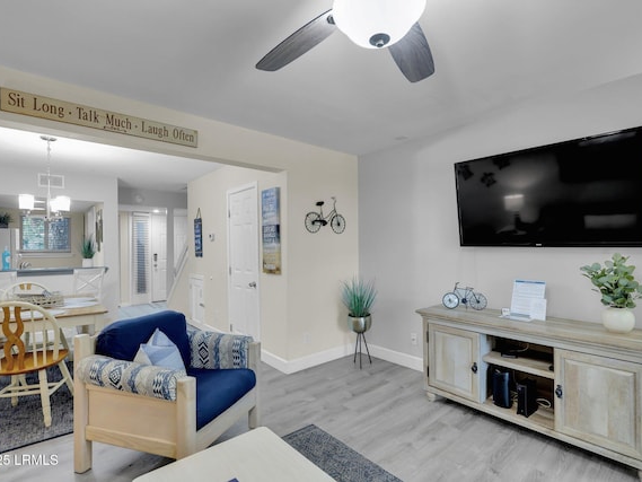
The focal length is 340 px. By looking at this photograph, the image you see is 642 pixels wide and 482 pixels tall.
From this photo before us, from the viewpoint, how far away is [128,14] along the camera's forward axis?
163 centimetres

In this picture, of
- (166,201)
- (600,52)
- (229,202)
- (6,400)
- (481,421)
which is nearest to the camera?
(600,52)

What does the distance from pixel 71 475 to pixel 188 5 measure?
8.56ft

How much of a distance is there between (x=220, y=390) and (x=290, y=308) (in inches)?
62.6

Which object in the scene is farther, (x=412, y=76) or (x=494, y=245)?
(x=494, y=245)

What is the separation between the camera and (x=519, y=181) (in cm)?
260

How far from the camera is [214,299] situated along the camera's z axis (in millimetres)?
5077

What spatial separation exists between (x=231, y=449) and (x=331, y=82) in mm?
2178

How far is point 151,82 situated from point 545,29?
7.71 feet

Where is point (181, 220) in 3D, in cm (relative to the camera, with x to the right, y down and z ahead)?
(-344, -50, 850)

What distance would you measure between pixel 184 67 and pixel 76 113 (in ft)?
2.80

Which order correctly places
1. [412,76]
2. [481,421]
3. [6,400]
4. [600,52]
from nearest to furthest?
[412,76], [600,52], [481,421], [6,400]

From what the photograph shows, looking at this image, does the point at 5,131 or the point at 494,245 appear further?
the point at 5,131

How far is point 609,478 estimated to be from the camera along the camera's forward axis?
74.2 inches

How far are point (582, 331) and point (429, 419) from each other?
48.0 inches

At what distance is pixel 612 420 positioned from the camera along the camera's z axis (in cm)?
192

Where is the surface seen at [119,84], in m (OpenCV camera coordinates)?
(-1.34, -1.04, 2.30)

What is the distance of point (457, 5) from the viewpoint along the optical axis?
1544 millimetres

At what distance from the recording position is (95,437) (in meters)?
1.96

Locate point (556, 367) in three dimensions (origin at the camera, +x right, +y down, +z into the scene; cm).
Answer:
(149, 80, 212)

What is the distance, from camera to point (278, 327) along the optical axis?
3716 mm

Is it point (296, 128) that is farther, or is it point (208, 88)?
point (296, 128)

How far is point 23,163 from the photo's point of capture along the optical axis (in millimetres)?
4713
